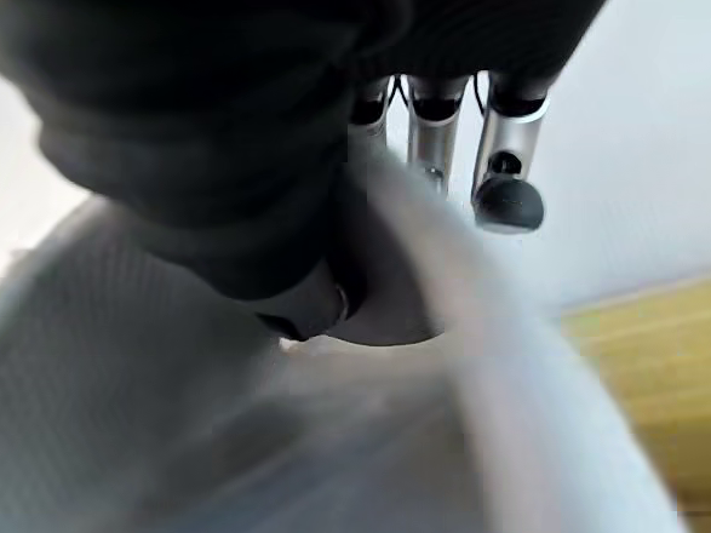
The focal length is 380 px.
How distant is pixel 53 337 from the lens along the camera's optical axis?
0.217 feet

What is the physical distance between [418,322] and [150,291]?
5.8 centimetres

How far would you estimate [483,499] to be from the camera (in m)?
0.070

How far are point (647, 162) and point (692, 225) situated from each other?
0.097 ft

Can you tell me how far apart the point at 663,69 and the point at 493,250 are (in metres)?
0.146

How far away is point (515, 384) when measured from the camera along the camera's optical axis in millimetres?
52

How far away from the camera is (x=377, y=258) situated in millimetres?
74

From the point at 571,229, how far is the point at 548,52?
0.122m

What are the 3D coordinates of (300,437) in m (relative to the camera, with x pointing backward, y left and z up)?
(-0.087, 0.013, -0.040)

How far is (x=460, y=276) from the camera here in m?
0.061

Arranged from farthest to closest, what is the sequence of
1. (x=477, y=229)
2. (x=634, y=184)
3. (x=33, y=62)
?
(x=634, y=184), (x=477, y=229), (x=33, y=62)

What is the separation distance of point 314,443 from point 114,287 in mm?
54

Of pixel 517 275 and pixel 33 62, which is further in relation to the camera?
pixel 517 275

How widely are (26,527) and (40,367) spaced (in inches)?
1.10

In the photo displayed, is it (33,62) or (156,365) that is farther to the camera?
(156,365)

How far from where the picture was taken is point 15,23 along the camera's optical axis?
34 mm

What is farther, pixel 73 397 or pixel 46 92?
pixel 73 397

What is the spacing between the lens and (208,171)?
0.150 ft

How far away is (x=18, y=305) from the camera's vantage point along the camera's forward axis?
64 mm

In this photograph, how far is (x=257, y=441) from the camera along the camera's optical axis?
0.294ft

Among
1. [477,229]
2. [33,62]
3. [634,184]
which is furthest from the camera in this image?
[634,184]

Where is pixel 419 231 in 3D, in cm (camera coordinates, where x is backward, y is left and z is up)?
(-6.6, -1.1, 0.6)

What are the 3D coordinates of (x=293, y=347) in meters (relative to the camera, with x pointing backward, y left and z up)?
(-0.113, 0.019, -0.024)
